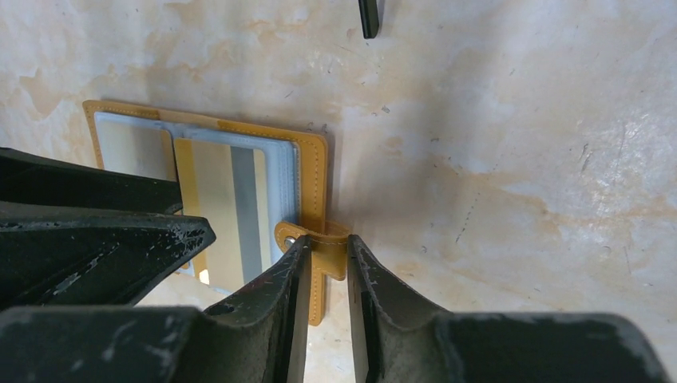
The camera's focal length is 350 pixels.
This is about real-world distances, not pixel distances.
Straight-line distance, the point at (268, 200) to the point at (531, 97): 11 cm.
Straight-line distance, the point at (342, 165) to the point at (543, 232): 8 cm.
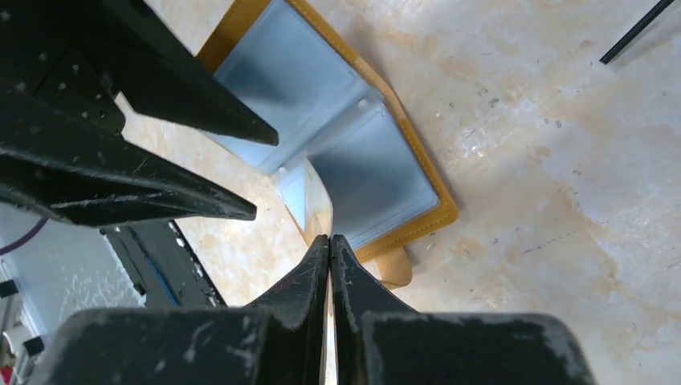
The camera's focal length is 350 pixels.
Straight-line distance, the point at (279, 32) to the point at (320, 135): 6 cm.
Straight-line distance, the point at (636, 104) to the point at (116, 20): 20 cm.
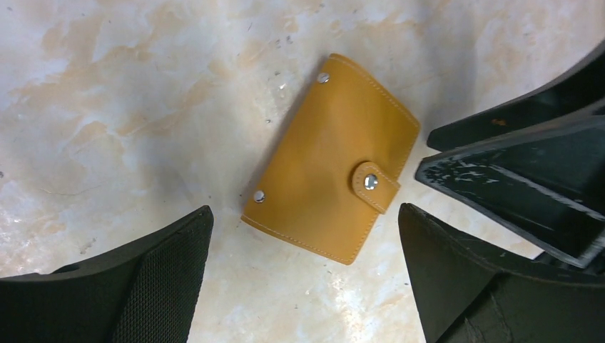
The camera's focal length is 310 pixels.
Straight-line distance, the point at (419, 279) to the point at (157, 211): 13 cm.
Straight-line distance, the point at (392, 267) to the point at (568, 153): 14 cm.
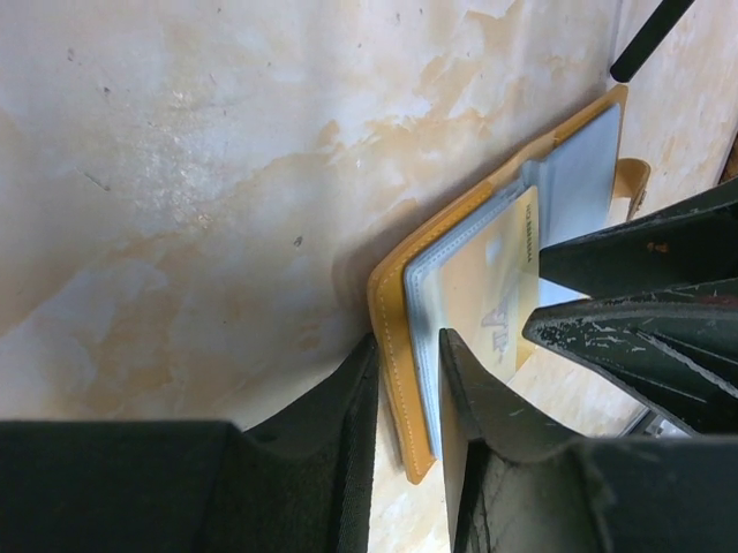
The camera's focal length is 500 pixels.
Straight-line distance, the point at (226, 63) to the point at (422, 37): 6 cm.
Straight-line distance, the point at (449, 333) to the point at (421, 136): 6 cm.
